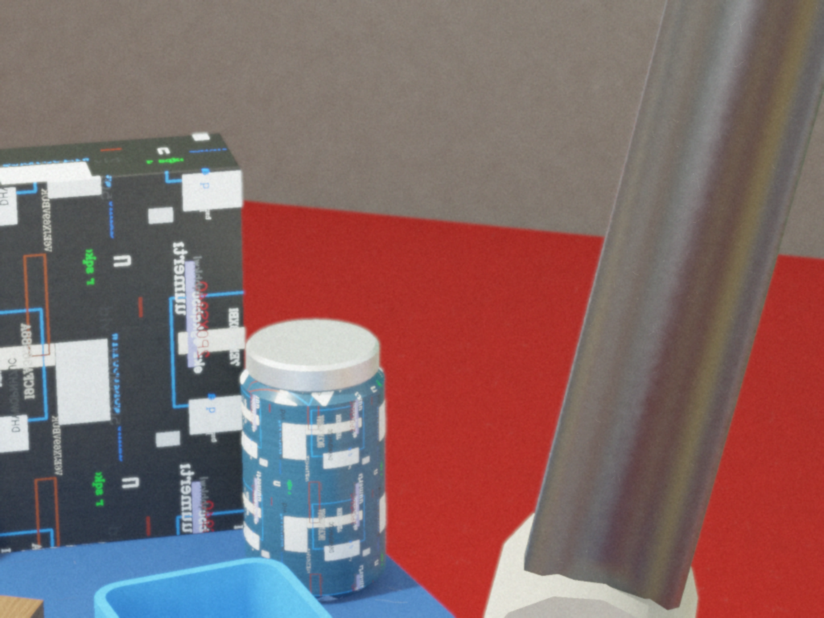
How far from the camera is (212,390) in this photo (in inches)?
64.79

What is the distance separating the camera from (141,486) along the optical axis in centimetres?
165.6

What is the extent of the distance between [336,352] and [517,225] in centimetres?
241.4

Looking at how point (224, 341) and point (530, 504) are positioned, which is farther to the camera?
point (530, 504)

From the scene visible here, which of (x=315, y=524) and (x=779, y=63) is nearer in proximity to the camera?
(x=779, y=63)

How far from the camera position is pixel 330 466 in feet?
5.127

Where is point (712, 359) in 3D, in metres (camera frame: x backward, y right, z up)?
(-1.050, 0.105, -0.018)

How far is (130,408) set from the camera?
5.374ft

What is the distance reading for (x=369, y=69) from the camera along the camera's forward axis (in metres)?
3.956

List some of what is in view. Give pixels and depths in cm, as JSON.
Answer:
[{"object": "jar", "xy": [315, 454], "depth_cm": 155.9}]

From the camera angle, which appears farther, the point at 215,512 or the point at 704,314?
the point at 215,512

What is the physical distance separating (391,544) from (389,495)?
0.396ft

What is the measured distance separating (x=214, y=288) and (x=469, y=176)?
7.720 feet

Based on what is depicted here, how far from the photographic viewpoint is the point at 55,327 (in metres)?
1.611

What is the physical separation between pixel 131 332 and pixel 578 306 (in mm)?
2103

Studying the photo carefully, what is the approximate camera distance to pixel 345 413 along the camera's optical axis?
155.5 cm

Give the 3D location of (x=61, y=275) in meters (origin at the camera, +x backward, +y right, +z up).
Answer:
(-1.602, -0.187, 0.018)

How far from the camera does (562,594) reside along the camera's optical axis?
1.073 m
